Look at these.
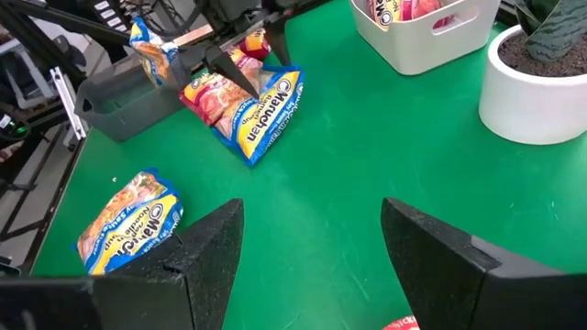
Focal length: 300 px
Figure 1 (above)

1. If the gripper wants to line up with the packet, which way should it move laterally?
Left
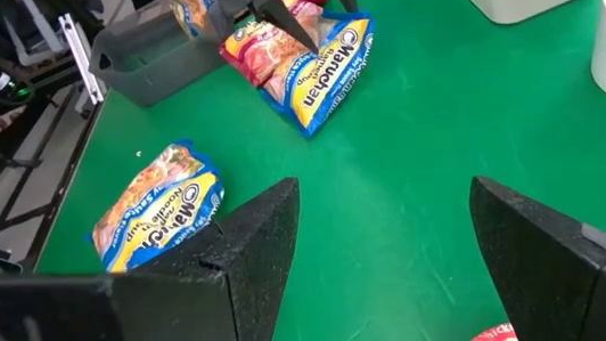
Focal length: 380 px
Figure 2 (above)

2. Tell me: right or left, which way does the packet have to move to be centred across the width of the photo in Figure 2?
Right
